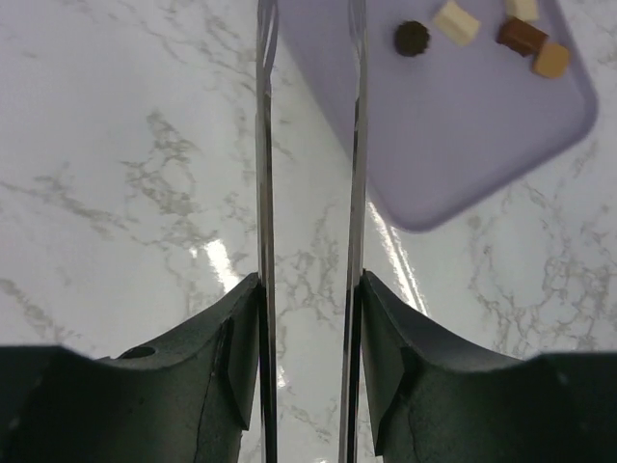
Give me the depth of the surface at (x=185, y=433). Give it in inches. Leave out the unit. 2.5
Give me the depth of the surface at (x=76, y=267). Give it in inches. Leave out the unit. 13.1
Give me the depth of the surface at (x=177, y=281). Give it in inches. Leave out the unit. 13.5
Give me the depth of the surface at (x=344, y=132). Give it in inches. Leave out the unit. 13.1
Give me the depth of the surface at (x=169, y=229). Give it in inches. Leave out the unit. 13.2
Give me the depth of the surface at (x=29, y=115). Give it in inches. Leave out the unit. 12.4
